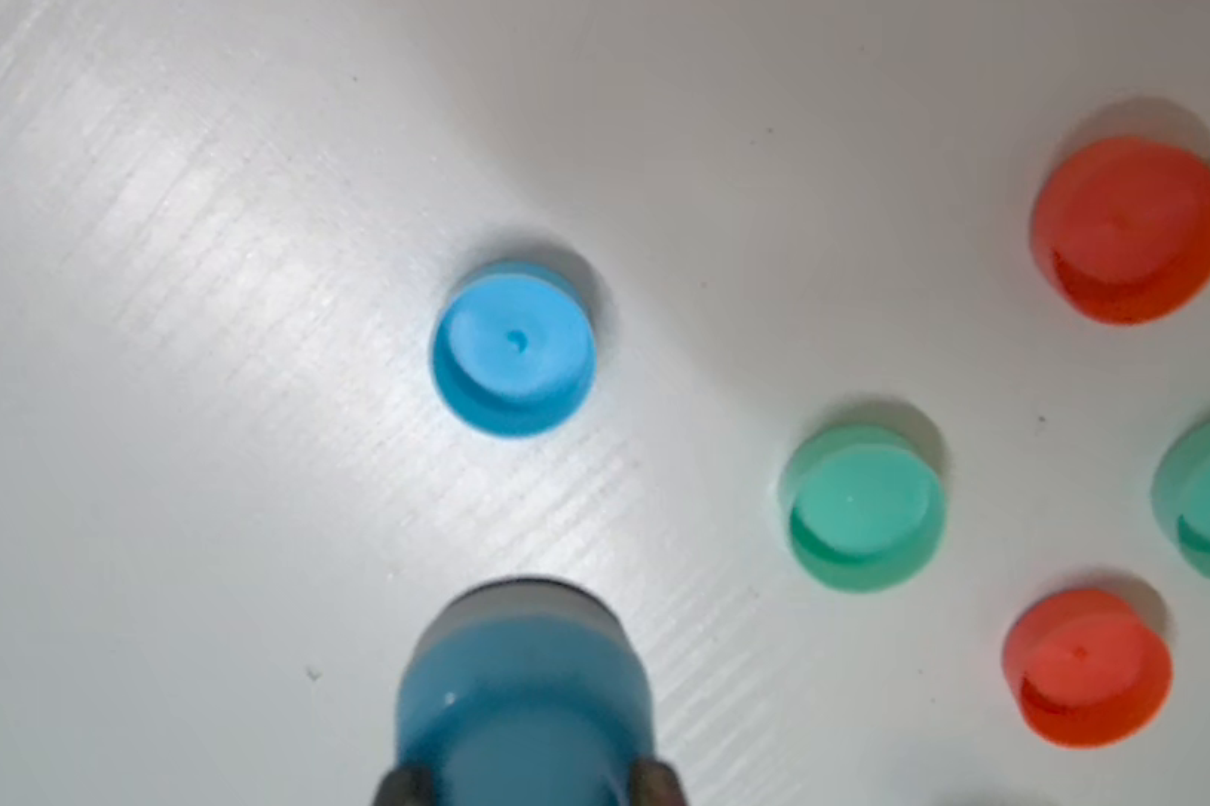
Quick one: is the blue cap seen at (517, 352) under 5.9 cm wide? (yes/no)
yes

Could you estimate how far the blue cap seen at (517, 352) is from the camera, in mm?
161 mm

